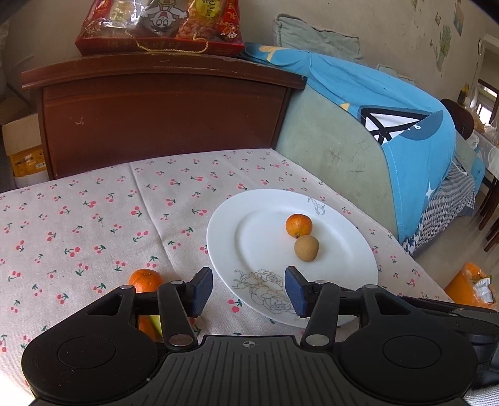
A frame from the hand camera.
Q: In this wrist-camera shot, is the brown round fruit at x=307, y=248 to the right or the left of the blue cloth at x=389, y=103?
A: Left
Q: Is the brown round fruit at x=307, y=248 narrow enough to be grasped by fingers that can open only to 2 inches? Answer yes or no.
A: Yes
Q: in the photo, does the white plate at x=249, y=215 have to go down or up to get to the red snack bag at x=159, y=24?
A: Up
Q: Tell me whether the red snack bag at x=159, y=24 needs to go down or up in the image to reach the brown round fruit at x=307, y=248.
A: Down
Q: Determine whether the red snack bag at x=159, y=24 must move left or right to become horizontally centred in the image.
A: Right
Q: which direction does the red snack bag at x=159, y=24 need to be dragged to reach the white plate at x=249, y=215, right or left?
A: Right
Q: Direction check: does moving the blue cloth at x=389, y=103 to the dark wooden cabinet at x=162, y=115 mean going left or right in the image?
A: Left
